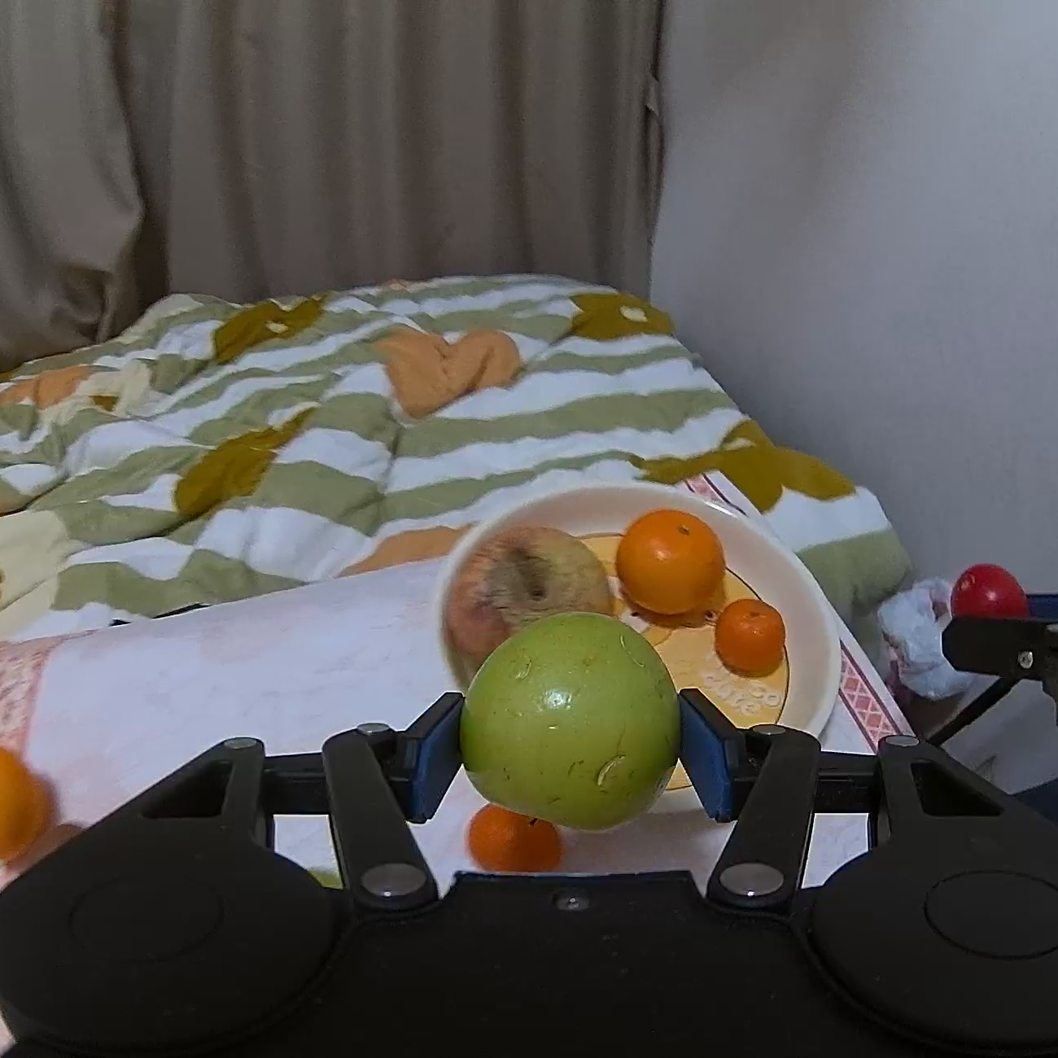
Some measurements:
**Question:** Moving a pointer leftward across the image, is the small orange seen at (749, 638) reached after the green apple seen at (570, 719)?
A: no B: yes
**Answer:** A

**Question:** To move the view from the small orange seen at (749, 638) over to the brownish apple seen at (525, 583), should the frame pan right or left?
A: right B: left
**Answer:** B

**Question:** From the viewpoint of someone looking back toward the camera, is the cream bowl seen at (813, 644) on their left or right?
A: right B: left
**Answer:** B

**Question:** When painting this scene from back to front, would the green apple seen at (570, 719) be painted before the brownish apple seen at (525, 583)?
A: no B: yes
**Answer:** A

